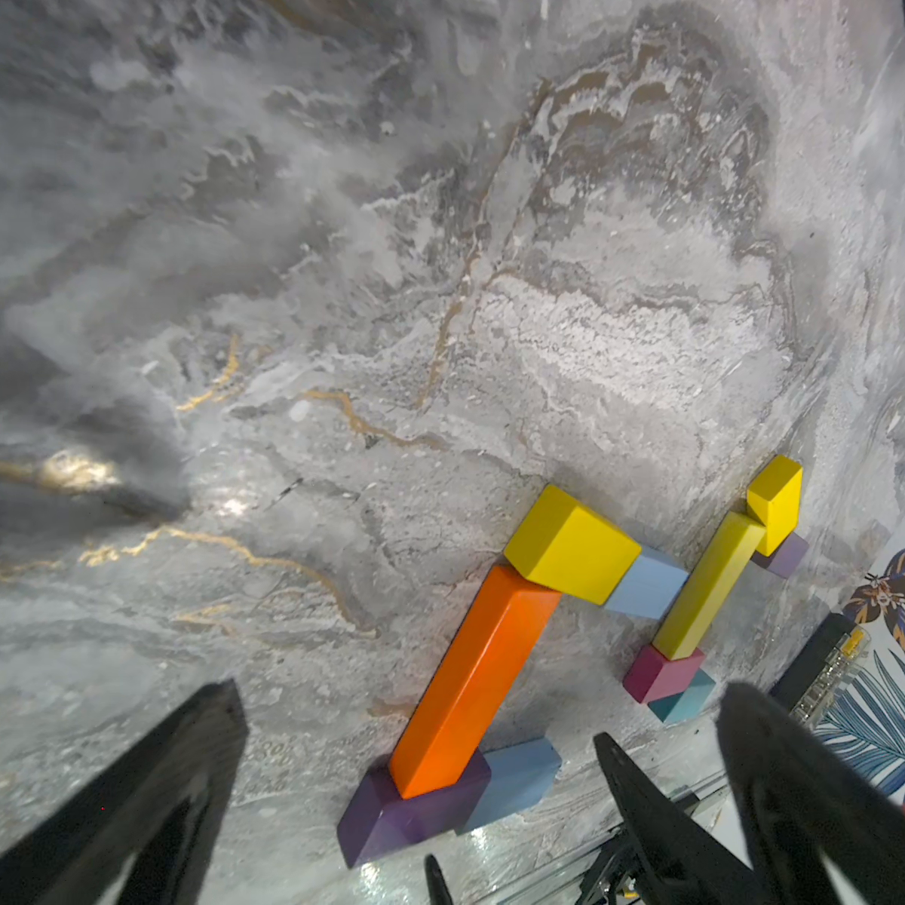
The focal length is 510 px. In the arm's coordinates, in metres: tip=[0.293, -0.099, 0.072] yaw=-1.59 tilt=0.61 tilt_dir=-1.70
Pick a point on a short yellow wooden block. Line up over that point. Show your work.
Short yellow wooden block: at (569, 551)
Where the gripper would land: (351, 526)
Gap right in the picture ≈ 0.071 m
Gap up in the picture ≈ -0.035 m
Picture right, in the arm's axes = (cos(yaw), sin(yaw)) = (cos(-1.59), sin(-1.59)) = (-0.019, -1.000)
Picture up, in the arm's axes = (-sin(yaw), cos(yaw)) = (1.000, -0.019)
Move = gap right * picture right + gap up * picture up = 0.071 * (-0.019, -1.000) + (-0.035) * (1.000, -0.019) = (-0.036, -0.070) m
Target = tip + move = (0.293, -0.099) + (-0.036, -0.070) = (0.257, -0.169) m
Distance to move = sqrt((-0.036)^2 + (-0.070)^2) = 0.079 m
Lined up to begin with (within 0.02 m)? 0.079 >= 0.02, so no
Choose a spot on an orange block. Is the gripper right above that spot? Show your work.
Orange block: at (513, 608)
Where the gripper would land: (351, 526)
Gap right in the picture ≈ 0.049 m
Gap up in the picture ≈ -0.049 m
Picture right, in the arm's axes = (cos(yaw), sin(yaw)) = (cos(-1.59), sin(-1.59)) = (-0.019, -1.000)
Picture up, in the arm's axes = (-sin(yaw), cos(yaw)) = (1.000, -0.019)
Move = gap right * picture right + gap up * picture up = 0.049 * (-0.019, -1.000) + (-0.049) * (1.000, -0.019) = (-0.050, -0.048) m
Target = tip + move = (0.293, -0.099) + (-0.050, -0.048) = (0.243, -0.147) m
Distance to move = sqrt((-0.050)^2 + (-0.048)^2) = 0.069 m
Lined up (within 0.02 m)? 0.069 >= 0.02, so no
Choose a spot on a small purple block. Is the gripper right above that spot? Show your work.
Small purple block: at (388, 821)
Where the gripper would land: (351, 526)
Gap right in the picture ≈ -0.007 m, ignoring height (the point only appears right of the landing spot because of the viewpoint)
Gap up in the picture ≈ -0.123 m
Picture right, in the arm's axes = (cos(yaw), sin(yaw)) = (cos(-1.59), sin(-1.59)) = (-0.019, -1.000)
Picture up, in the arm's axes = (-sin(yaw), cos(yaw)) = (1.000, -0.019)
Move = gap right * picture right + gap up * picture up = -0.007 * (-0.019, -1.000) + (-0.123) * (1.000, -0.019) = (-0.123, 0.009) m
Target = tip + move = (0.293, -0.099) + (-0.123, 0.009) = (0.170, -0.090) m
Distance to move = sqrt((-0.123)^2 + 0.009^2) = 0.123 m
Lined up (within 0.02 m)? 0.123 >= 0.02, so no
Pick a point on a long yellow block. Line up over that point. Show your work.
Long yellow block: at (740, 535)
Where the gripper would land: (351, 526)
Gap right in the picture ≈ 0.214 m
Gap up in the picture ≈ -0.103 m
Picture right, in the arm's axes = (cos(yaw), sin(yaw)) = (cos(-1.59), sin(-1.59)) = (-0.019, -1.000)
Picture up, in the arm's axes = (-sin(yaw), cos(yaw)) = (1.000, -0.019)
Move = gap right * picture right + gap up * picture up = 0.214 * (-0.019, -1.000) + (-0.103) * (1.000, -0.019) = (-0.107, -0.212) m
Target = tip + move = (0.293, -0.099) + (-0.107, -0.212) = (0.186, -0.311) m
Distance to move = sqrt((-0.107)^2 + (-0.212)^2) = 0.237 m
Lined up to begin with (within 0.02 m)? 0.237 >= 0.02, so no
